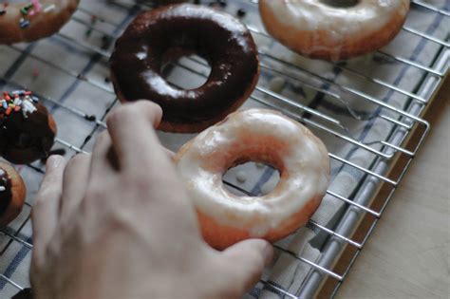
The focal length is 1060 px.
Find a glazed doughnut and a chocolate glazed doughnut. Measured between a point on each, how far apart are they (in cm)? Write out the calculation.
Glazed doughnut: pixel (262, 149), depth ~ 61.9 cm
Chocolate glazed doughnut: pixel (179, 42), depth ~ 67.6 cm
Difference in the image plane ~ 8.5 cm
Depth difference = 67.6 - 61.9 = 5.7 cm
Distance = sqrt(difference in the image plane**2 + depth difference**2) = sqrt(8.5**2 + 5.7**2) = 10.2 cm
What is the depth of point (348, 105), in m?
0.683
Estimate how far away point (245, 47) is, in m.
0.660
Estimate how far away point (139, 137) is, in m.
0.515
